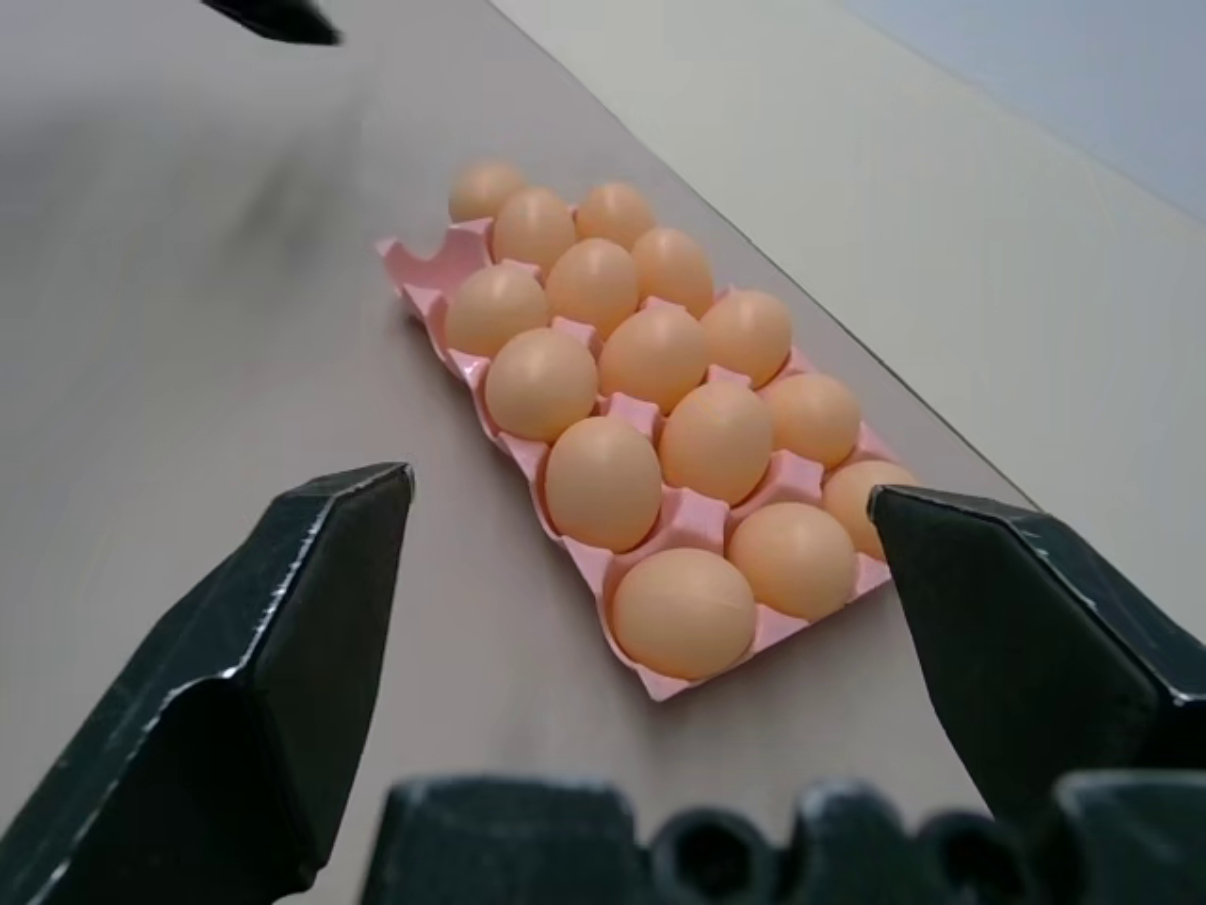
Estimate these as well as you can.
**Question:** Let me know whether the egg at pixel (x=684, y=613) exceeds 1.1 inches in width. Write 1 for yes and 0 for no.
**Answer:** 1

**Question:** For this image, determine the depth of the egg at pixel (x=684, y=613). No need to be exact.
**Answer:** 8 inches

